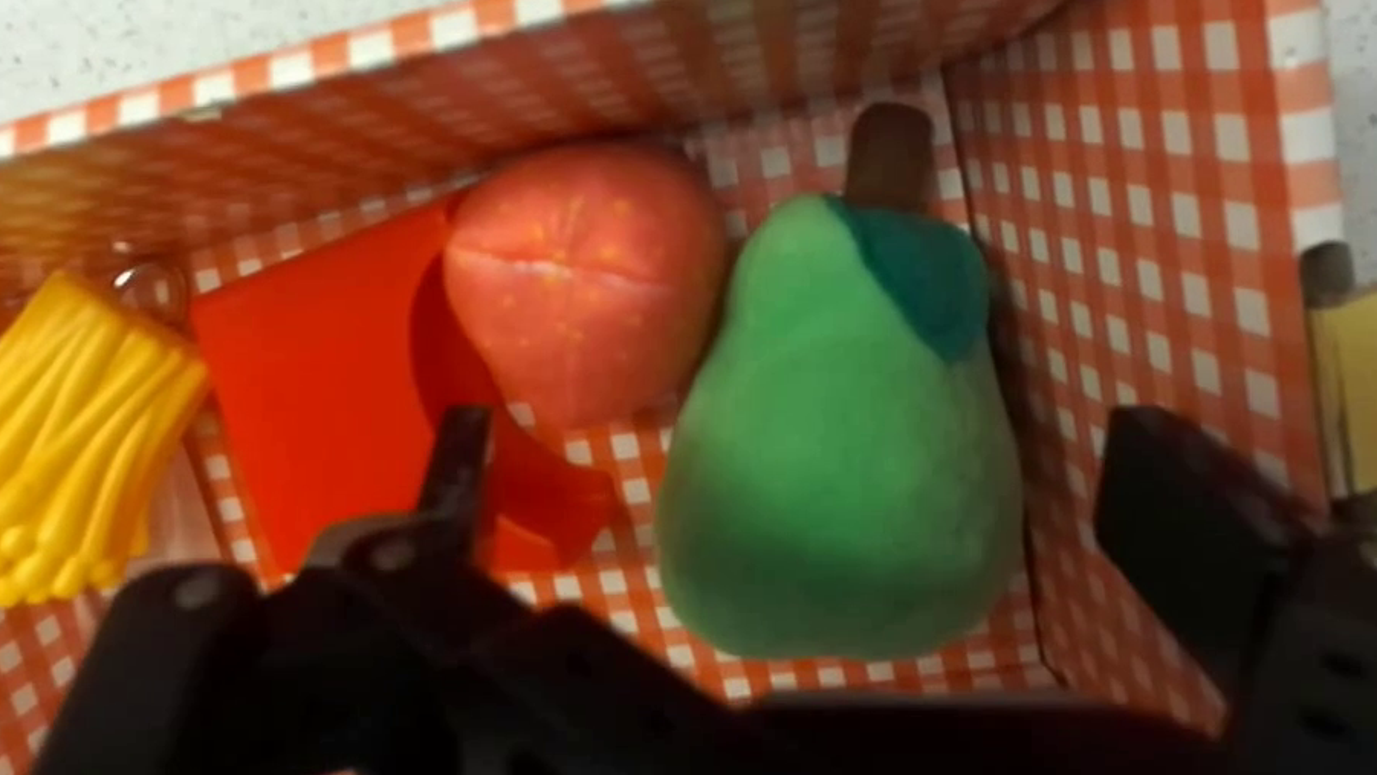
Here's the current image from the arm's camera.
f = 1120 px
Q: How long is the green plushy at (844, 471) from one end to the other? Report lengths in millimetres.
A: 78 mm.
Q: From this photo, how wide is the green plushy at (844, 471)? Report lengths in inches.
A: 2.1 in.
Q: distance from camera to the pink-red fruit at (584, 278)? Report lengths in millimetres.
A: 187 mm.
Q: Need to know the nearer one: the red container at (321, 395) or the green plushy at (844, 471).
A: The green plushy.
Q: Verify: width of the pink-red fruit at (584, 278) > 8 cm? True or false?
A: False.
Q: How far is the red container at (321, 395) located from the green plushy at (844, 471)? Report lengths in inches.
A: 4.0 in.
